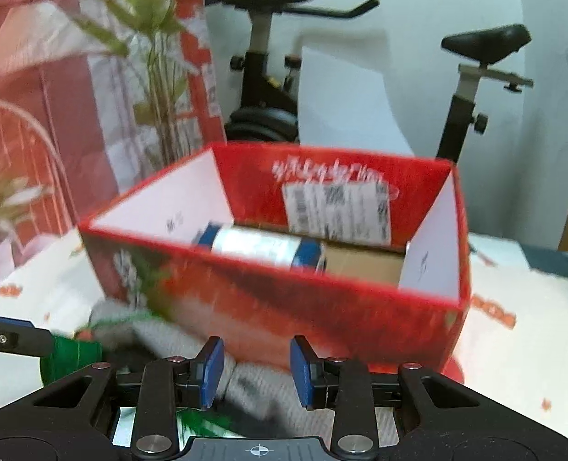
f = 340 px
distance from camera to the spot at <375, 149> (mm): 930
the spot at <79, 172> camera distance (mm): 557
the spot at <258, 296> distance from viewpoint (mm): 205
